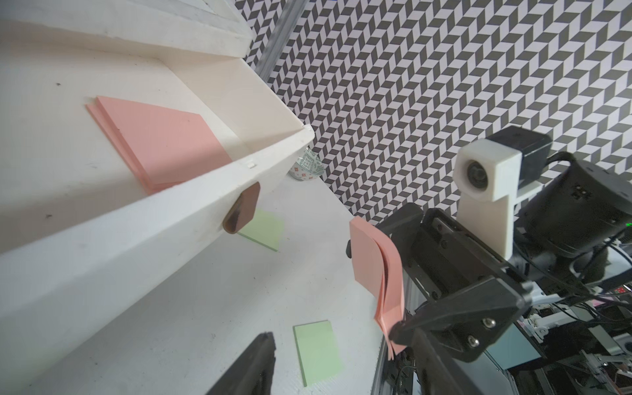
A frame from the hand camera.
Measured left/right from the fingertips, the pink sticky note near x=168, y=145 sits 13.1 centimetres to the left.
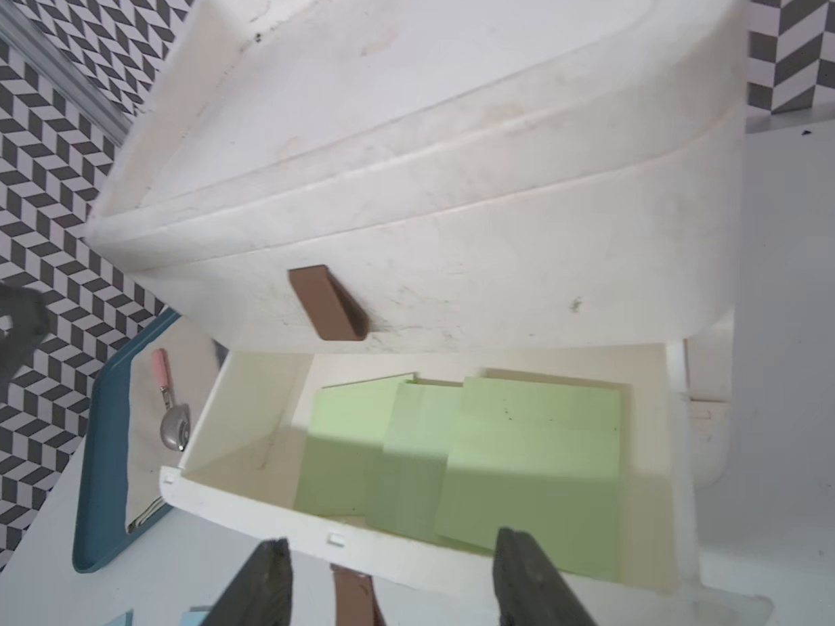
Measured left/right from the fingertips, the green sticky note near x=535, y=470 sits 7.6 centimetres to the right.
